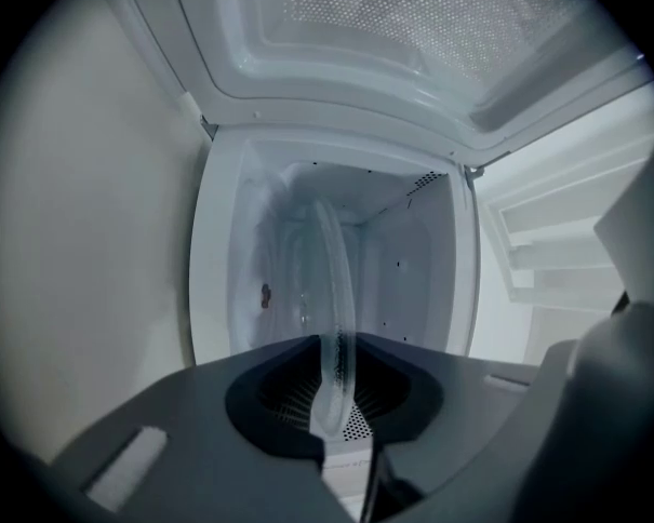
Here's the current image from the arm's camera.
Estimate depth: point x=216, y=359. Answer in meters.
0.092 meters
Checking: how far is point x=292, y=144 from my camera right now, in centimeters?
10.7 centimeters
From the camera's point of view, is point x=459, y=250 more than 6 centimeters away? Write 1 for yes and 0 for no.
1
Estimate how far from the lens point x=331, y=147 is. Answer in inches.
4.4 inches
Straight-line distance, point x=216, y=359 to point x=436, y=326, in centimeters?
18.3 centimeters
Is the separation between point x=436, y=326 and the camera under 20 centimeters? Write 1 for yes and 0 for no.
1
